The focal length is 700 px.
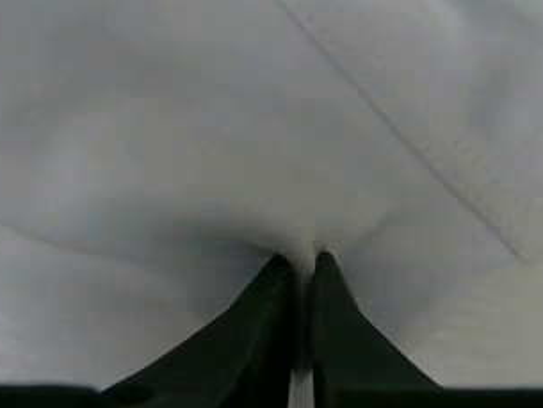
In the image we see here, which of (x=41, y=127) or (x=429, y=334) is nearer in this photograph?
(x=41, y=127)

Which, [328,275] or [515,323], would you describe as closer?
[328,275]

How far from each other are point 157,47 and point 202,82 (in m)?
0.01

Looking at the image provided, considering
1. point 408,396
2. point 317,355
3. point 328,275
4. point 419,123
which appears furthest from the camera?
point 419,123

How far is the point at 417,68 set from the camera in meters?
0.15

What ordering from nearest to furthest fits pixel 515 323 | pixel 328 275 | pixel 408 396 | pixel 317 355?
pixel 408 396 < pixel 317 355 < pixel 328 275 < pixel 515 323

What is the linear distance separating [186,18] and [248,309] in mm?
58

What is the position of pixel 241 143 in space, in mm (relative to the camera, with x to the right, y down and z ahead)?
(-6, -12, 141)

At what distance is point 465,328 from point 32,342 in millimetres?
98

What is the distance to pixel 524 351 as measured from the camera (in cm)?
17.4

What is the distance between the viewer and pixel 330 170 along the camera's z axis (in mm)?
147

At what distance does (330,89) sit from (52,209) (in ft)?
0.19

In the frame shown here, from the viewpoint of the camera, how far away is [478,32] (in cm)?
14.7

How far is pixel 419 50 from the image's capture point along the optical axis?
14.5cm

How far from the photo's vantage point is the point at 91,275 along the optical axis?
0.475 feet

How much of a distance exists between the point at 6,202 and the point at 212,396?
0.08 meters

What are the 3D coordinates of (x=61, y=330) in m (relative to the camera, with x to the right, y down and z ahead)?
(-0.042, 0.025, 0.146)

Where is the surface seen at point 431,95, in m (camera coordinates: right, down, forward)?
(0.035, -0.023, 0.148)

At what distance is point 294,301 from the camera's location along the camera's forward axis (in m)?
0.11

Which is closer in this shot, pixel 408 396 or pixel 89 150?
pixel 408 396

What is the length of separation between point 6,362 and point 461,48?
0.375ft

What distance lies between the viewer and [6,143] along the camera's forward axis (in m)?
0.13

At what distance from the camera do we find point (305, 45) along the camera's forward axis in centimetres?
13.9
